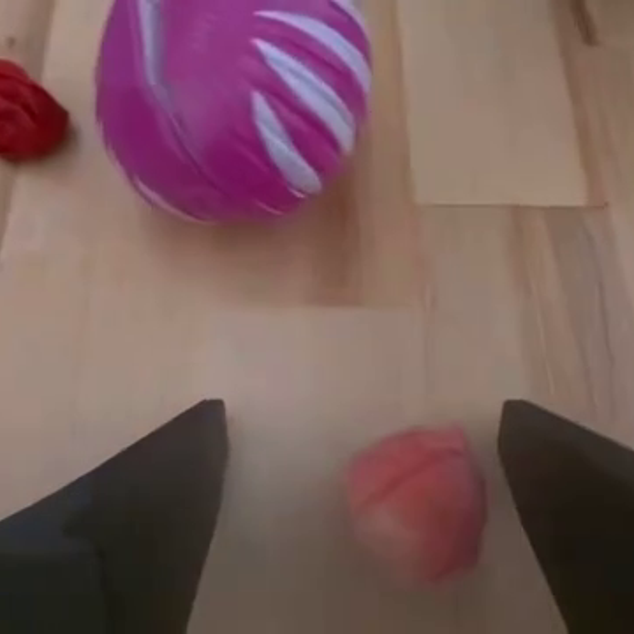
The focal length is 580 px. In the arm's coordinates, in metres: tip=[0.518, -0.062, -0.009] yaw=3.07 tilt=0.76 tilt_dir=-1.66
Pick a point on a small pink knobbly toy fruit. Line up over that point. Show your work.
Small pink knobbly toy fruit: at (414, 502)
Where the gripper would land: (374, 417)
Error right in the image ≈ 0.005 m
Error up in the image ≈ -0.016 m
Image right, in the arm's axes = (cos(yaw), sin(yaw)) = (cos(3.07), sin(3.07)) = (-0.997, 0.072)
Image up, in the arm's axes = (-sin(yaw), cos(yaw)) = (-0.072, -0.997)
Move = error right · image right + error up · image up = 0.005 · (-0.997, 0.072) + (-0.016) · (-0.072, -0.997) = (-0.004, 0.016) m
New position = tip + move = (0.518, -0.062) + (-0.004, 0.016) = (0.514, -0.046) m
Distance to move = √((-0.004)² + 0.016²) = 0.016 m
Already lined up (within 0.02 m)? 0.016 < 0.02, so yes
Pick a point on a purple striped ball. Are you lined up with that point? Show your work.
Purple striped ball: at (229, 97)
Where the gripper would land: (374, 417)
Error right in the image ≈ -0.026 m
Error up in the image ≈ 0.043 m
Image right, in the arm's axes = (cos(yaw), sin(yaw)) = (cos(3.07), sin(3.07)) = (-0.997, 0.072)
Image up, in the arm's axes = (-sin(yaw), cos(yaw)) = (-0.072, -0.997)
Move = error right · image right + error up · image up = -0.026 · (-0.997, 0.072) + 0.043 · (-0.072, -0.997) = (0.023, -0.045) m
New position = tip + move = (0.518, -0.062) + (0.023, -0.045) = (0.541, -0.107) m
Distance to move = √(0.023² + (-0.045)²) = 0.051 m
Lined up (within 0.02 m)? 0.051 ≥ 0.02, so no
